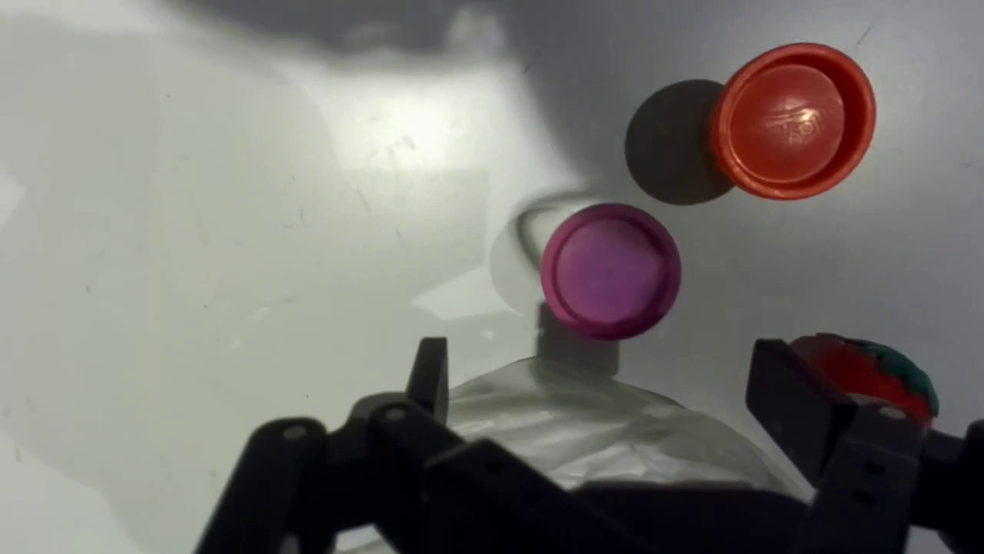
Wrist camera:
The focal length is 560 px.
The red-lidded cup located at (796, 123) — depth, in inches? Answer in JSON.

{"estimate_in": 7.6}

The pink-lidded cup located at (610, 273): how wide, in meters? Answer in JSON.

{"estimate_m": 0.050}

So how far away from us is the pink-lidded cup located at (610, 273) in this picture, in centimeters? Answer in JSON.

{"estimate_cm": 20.8}

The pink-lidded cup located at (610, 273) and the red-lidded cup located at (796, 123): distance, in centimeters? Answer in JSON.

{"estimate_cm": 8.0}

